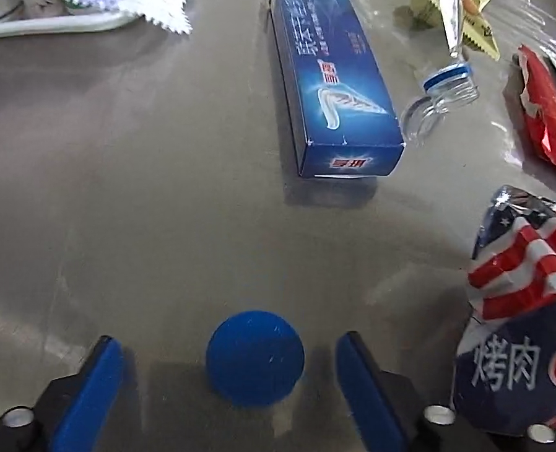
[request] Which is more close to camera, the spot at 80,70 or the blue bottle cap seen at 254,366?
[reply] the blue bottle cap seen at 254,366
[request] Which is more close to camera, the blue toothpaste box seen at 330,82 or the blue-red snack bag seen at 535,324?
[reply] the blue-red snack bag
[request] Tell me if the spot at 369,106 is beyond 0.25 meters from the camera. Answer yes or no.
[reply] no
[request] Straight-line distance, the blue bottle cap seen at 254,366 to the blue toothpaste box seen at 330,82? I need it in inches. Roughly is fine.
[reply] around 5 inches
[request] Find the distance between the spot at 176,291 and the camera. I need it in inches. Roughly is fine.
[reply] around 5 inches
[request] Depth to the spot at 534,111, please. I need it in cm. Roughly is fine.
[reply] around 21 centimeters
